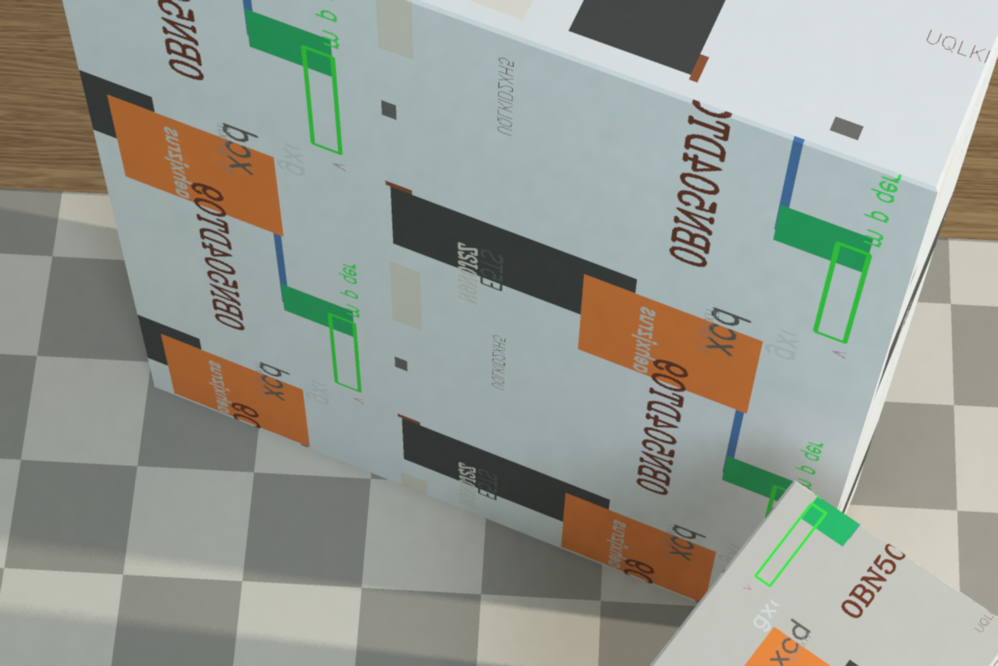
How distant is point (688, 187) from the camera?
608mm

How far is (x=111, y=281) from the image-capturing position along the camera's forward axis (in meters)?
0.869

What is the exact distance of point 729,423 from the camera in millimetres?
703

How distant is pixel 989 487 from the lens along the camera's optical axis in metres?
0.838

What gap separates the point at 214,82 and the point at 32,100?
3.716 feet

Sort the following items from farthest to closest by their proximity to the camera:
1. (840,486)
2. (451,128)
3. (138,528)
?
1. (138,528)
2. (840,486)
3. (451,128)

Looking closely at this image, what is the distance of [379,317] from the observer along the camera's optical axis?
2.415ft

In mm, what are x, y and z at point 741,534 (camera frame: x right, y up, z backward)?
(72, -60, -760)

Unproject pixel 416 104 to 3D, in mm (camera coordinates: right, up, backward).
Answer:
(-20, 56, -627)

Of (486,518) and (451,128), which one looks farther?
(486,518)

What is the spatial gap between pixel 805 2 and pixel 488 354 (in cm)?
17.6

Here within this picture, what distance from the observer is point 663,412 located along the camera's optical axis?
2.341 feet

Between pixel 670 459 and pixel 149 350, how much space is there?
187mm

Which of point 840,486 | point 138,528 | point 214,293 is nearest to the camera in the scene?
point 840,486

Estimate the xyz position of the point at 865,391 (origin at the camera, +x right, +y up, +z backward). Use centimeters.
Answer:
(9.4, -1.5, -65.7)

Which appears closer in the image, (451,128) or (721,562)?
(451,128)

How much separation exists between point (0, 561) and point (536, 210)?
26.4cm

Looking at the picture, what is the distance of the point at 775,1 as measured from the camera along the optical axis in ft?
1.934

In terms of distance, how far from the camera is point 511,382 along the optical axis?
73.7cm

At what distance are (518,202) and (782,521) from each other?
106mm

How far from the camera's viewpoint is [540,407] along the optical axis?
0.743m

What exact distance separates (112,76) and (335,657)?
0.718 ft

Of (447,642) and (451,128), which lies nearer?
(451,128)
